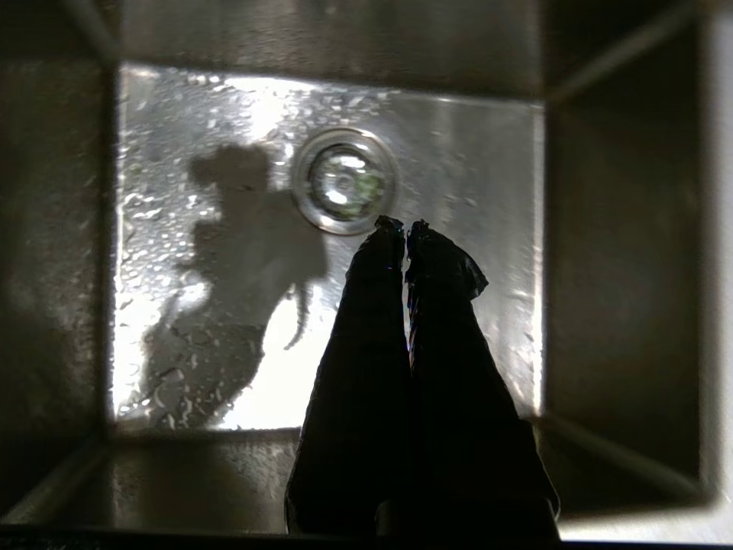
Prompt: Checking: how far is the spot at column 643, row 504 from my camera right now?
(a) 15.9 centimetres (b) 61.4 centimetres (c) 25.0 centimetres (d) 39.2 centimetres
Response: d

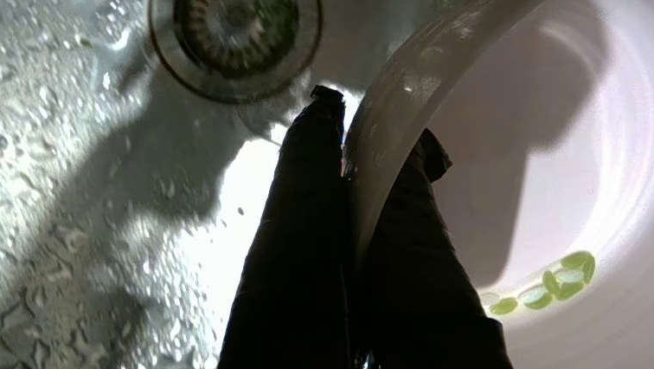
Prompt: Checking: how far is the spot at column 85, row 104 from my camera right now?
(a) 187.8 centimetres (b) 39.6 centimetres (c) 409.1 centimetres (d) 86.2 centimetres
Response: b

